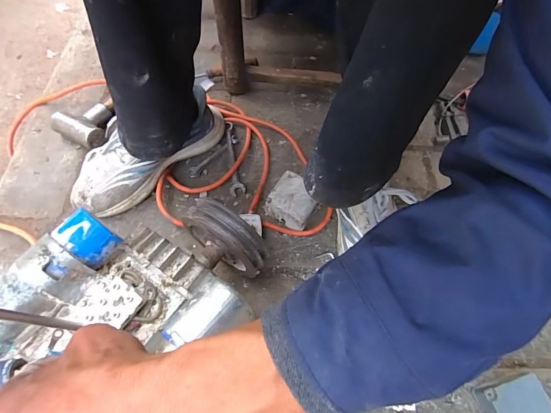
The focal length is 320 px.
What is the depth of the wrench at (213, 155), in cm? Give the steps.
Opposite edges: (233, 135), (191, 178)
Real span across the line of sight ≈ 10.8 cm
Span in pixels = √((233 - 191)² + (178 - 135)²) = 60 px
Depth = focal length · real span / span in pixels = 320 · 10.8 / 60 = 57.6 cm
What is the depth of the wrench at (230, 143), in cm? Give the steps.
Opposite edges: (227, 123), (242, 194)
Real span across the line of sight ≈ 12.9 cm
Span in pixels = √((242 - 227)² + (194 - 123)²) = 73 px
Depth = focal length · real span / span in pixels = 320 · 12.9 / 73 = 56.5 cm
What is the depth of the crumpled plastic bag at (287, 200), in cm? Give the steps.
Opposite edges: (302, 177), (279, 221)
Real span across the line of sight ≈ 8.1 cm
Span in pixels = √((302 - 279)² + (221 - 177)²) = 50 px
Depth = focal length · real span / span in pixels = 320 · 8.1 / 50 = 51.8 cm
